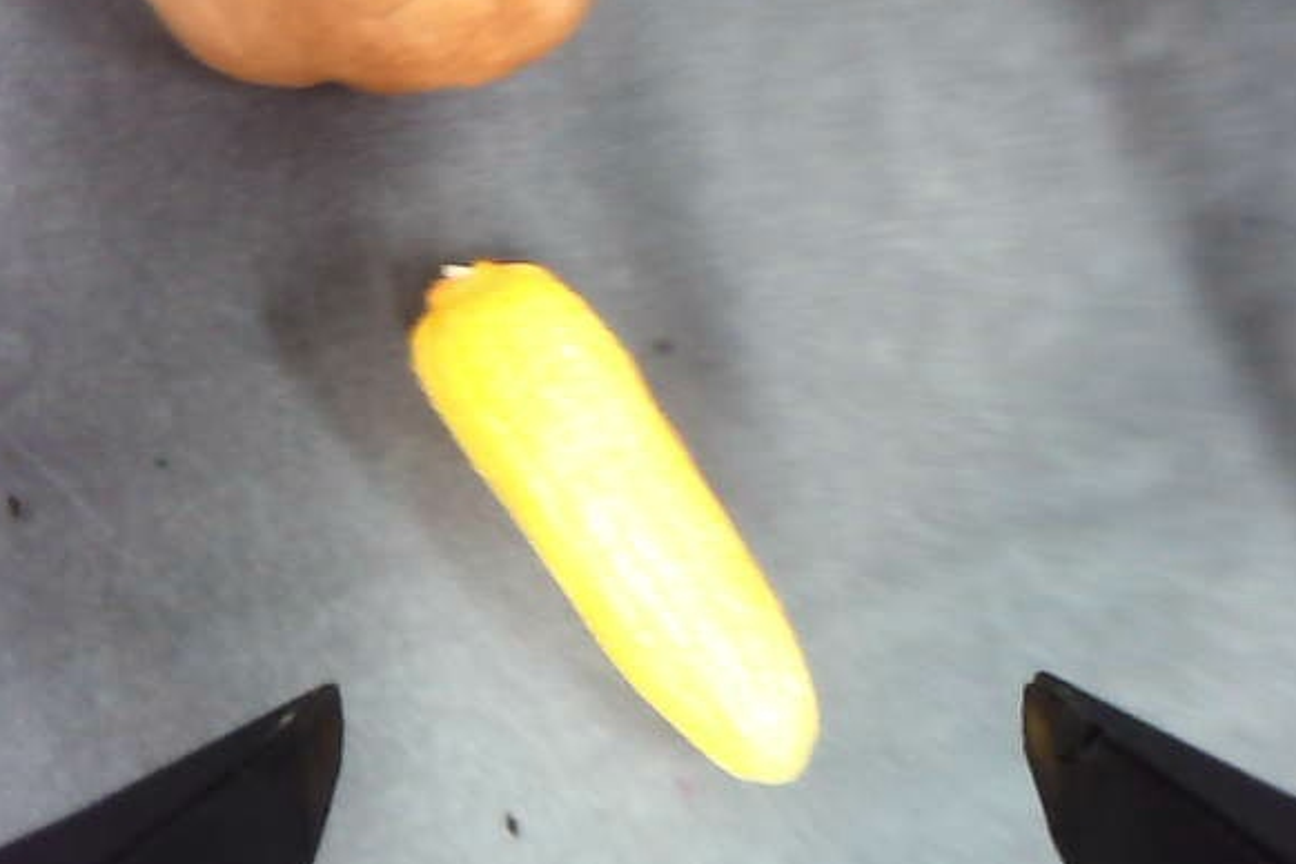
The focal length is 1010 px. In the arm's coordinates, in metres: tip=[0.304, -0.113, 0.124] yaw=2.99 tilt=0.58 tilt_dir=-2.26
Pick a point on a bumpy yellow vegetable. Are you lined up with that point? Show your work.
Bumpy yellow vegetable: pixel (544, 399)
Where the gripper would land: (536, 680)
Error right in the image: about -0.006 m
Error up in the image: about 0.059 m
Image right, in the arm's axes = (cos(yaw), sin(yaw)) = (cos(2.99), sin(2.99)) = (-0.989, 0.151)
Image up, in the arm's axes = (-sin(yaw), cos(yaw)) = (-0.151, -0.989)
Move = error right * image right + error up * image up = -0.006 * (-0.989, 0.151) + 0.059 * (-0.151, -0.989) = (-0.003, -0.059) m
Goal = tip + move = (0.304, -0.113) + (-0.003, -0.059) = (0.301, -0.172) m
Distance to move = sqrt((-0.003)^2 + (-0.059)^2) = 0.059 m
Lined up (within 0.02 m)? 0.059 >= 0.02, so no
